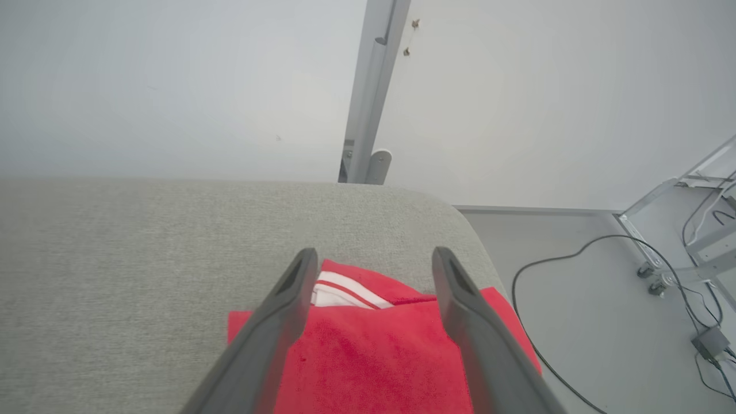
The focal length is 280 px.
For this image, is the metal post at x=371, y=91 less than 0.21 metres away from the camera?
no
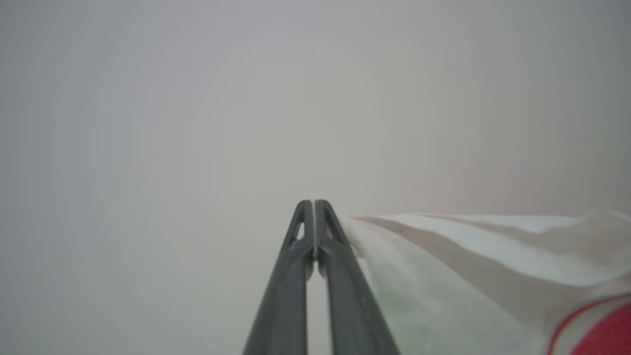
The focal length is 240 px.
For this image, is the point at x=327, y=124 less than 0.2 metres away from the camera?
no
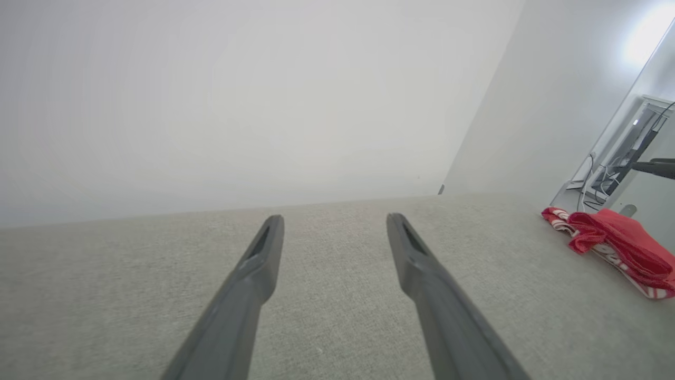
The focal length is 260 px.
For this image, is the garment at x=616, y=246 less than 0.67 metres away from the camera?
yes
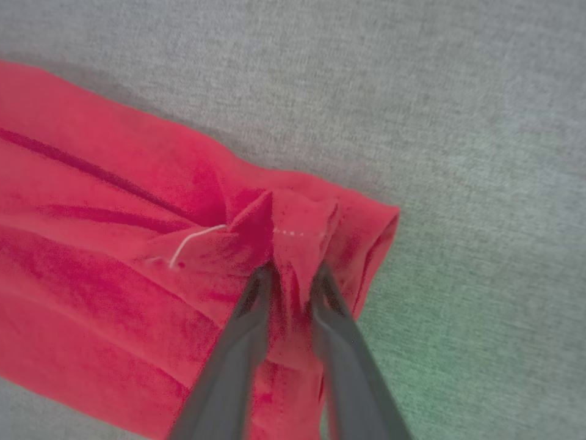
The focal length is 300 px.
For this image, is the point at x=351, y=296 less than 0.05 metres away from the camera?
no
